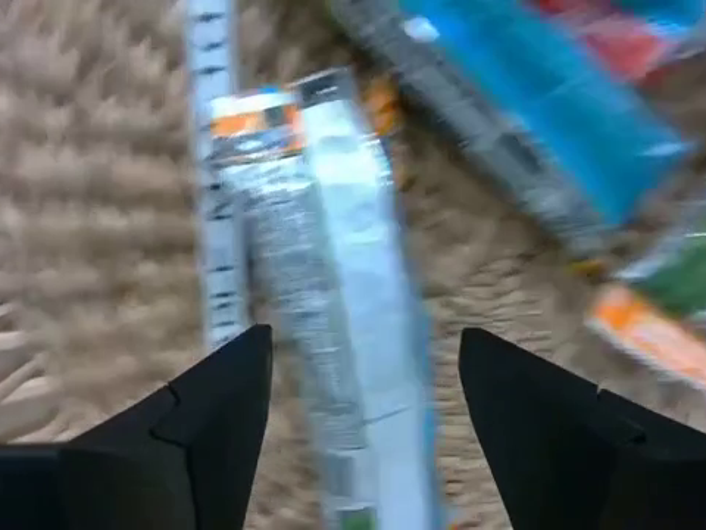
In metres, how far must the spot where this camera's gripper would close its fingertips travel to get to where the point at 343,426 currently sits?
0.02

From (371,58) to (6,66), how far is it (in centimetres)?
8.0

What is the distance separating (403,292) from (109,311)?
0.240 feet

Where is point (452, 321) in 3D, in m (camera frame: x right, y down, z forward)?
(0.028, 0.016, 0.135)

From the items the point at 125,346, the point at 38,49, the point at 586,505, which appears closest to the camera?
the point at 586,505

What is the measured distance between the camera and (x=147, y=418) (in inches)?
2.46

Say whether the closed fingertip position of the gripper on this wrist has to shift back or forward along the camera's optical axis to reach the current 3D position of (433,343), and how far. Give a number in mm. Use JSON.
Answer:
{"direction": "forward", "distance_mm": 26}

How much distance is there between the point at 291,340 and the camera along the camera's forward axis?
124 millimetres

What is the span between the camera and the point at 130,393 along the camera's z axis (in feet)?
0.40

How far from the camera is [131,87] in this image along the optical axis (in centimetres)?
10.4

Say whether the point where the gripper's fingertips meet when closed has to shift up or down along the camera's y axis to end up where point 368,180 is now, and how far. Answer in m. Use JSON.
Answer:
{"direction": "up", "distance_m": 0.039}

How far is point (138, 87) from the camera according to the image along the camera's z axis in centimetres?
10.4

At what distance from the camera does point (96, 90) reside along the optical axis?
0.10 metres

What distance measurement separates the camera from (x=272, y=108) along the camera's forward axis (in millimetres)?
104

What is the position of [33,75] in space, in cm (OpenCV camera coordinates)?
(-6.9, -4.1, 9.9)

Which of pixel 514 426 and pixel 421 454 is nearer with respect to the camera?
pixel 514 426

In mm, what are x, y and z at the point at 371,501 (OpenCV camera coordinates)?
(4, 58, 117)

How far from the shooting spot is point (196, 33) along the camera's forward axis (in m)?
0.10

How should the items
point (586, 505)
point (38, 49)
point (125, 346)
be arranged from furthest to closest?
point (125, 346) > point (38, 49) > point (586, 505)

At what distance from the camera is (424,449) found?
11.6 centimetres

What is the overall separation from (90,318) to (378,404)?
7.4 centimetres

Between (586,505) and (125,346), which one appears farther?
(125,346)

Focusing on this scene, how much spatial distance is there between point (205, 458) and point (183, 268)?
0.06 meters

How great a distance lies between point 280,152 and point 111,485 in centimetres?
7.7

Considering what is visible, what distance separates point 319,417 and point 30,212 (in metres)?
0.08

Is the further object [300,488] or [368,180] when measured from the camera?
[300,488]

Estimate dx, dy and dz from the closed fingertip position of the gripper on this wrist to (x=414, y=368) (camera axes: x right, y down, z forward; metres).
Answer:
(0.009, 0.004, 0.002)
